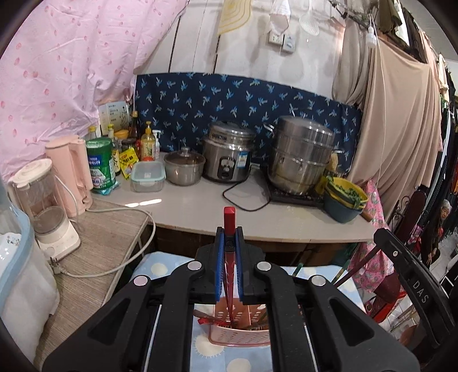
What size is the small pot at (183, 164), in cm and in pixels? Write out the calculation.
Real size ~ 16.8 cm
Edge pixels: (184, 147), (184, 185)
Apparent size = 185 - 147 = 38 px
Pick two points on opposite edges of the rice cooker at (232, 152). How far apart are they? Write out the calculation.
Real size ~ 22.0 cm
Edge pixels: (203, 149), (251, 155)
Apparent size = sqrt((251 - 203)**2 + (155 - 149)**2) = 48 px
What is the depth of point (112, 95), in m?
0.688
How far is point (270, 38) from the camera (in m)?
0.760
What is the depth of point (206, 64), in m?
0.875
